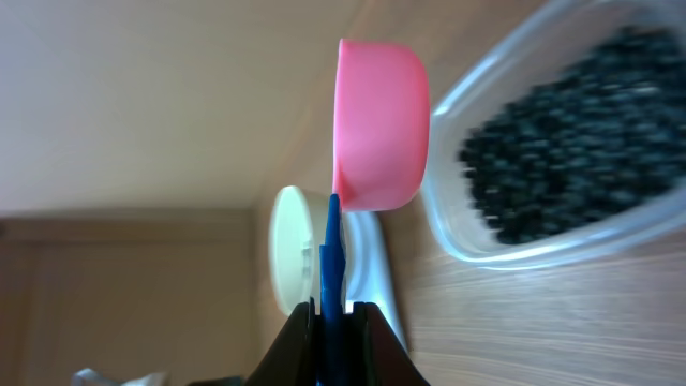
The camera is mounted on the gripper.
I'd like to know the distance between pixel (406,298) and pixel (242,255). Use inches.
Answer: Around 34.5 inches.
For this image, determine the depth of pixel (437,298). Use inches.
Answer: Around 13.6 inches.
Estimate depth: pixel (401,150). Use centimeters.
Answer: Around 12.5 centimeters.
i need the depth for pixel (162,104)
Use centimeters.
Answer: Around 65.3 centimeters.
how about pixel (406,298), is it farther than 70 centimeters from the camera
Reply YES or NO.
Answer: NO.
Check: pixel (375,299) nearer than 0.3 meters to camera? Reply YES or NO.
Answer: NO.
